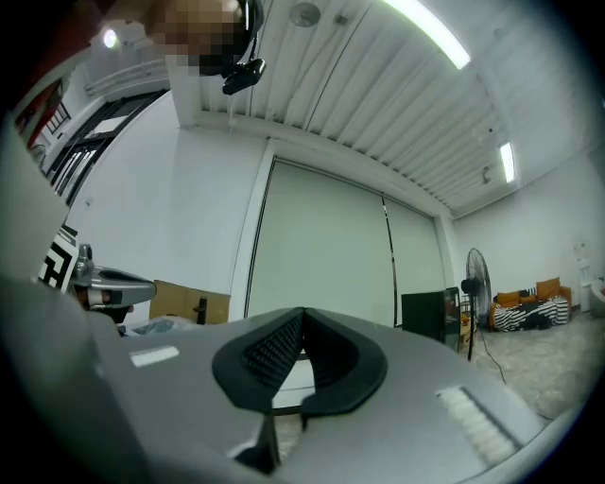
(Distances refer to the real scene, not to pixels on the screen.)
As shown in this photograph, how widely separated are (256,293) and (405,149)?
2.557 meters

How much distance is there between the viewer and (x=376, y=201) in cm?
199.3

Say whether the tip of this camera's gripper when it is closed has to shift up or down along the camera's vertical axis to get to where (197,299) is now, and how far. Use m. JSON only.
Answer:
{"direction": "down", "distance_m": 0.334}

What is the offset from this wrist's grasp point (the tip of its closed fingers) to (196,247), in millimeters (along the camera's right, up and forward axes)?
(-820, 7, 831)

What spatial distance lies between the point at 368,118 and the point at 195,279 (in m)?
2.346

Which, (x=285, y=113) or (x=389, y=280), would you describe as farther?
(x=389, y=280)

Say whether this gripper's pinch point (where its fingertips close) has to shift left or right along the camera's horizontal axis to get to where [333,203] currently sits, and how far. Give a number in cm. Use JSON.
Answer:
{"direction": "right", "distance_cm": 35.4}

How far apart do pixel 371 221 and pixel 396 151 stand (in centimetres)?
110.6

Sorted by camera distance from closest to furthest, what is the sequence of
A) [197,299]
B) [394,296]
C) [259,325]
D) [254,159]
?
[259,325]
[197,299]
[254,159]
[394,296]

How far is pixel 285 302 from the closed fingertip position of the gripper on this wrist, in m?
1.197

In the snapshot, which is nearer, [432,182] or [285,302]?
[285,302]

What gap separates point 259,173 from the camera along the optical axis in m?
1.255

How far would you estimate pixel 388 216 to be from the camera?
1.984m

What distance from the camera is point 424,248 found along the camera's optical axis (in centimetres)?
213.6

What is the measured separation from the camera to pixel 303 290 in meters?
1.271

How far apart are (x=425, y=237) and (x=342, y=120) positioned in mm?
2463

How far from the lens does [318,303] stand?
127.6cm

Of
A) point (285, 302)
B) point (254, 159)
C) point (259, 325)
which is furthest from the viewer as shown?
point (254, 159)

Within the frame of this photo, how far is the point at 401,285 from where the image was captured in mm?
1677

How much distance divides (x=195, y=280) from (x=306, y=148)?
1.755 metres

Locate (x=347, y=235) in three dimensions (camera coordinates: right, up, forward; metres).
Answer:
(0.493, 0.061, 1.609)

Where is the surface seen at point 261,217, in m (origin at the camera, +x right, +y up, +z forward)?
(-0.420, 0.226, 1.346)

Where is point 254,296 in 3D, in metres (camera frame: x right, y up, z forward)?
(-0.420, -0.466, 1.125)

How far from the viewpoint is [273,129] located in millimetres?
1395

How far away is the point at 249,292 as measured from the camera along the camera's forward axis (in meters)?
1.118

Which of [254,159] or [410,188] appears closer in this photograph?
[254,159]

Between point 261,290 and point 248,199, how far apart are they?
794 mm
